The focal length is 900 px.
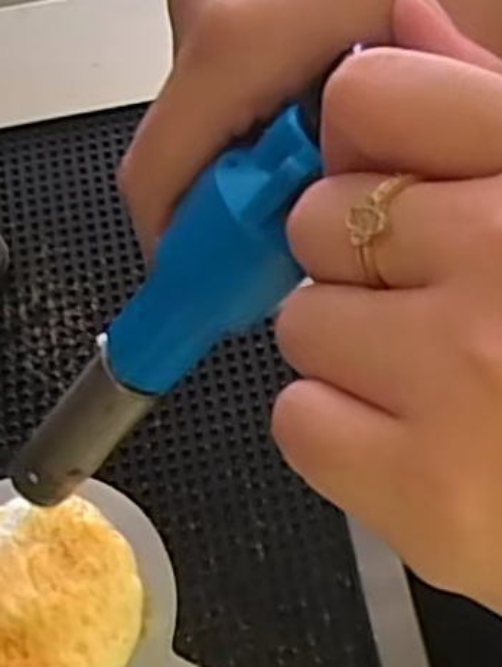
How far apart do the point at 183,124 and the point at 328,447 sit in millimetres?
89

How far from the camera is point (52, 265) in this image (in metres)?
0.580

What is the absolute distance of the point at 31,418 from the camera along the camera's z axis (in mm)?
544

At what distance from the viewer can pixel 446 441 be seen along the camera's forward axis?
5.01 inches

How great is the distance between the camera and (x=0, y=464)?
531 millimetres

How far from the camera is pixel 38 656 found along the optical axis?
0.326m

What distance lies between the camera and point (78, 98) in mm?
638

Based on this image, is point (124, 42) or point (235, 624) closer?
point (235, 624)

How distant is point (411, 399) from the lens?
13.1 centimetres

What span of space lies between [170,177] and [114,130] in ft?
1.417

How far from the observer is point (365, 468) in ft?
0.443

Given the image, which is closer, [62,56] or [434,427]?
[434,427]

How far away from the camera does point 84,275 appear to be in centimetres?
57.7

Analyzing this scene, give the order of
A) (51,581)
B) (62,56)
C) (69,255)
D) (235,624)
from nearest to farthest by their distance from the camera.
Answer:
(51,581)
(235,624)
(69,255)
(62,56)

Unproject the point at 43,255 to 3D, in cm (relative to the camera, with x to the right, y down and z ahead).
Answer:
(-13.3, -5.0, 58.3)

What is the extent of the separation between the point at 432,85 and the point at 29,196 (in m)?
0.491

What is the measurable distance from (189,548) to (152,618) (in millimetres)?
170

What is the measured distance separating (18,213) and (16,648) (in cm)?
33.7

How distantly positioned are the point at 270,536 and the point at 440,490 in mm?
383

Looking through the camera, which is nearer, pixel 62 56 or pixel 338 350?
pixel 338 350

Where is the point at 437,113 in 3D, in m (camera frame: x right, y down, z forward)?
(0.030, -0.035, 0.144)

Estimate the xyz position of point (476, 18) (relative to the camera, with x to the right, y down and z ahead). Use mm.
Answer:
(50, -69, 198)

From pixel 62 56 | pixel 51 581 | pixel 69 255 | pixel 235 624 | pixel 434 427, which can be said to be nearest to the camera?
pixel 434 427
